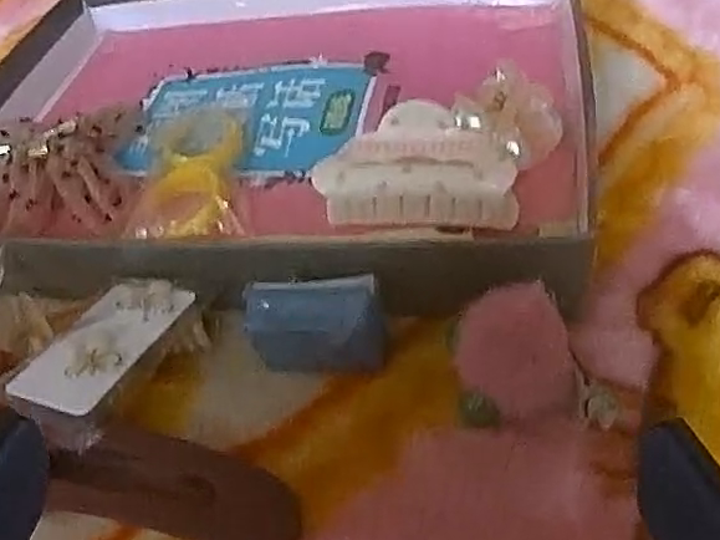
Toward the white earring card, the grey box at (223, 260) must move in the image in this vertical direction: down.
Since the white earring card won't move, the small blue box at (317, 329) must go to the left in the image to meet it.
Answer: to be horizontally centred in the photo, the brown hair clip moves right.
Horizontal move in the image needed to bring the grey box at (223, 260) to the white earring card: left.
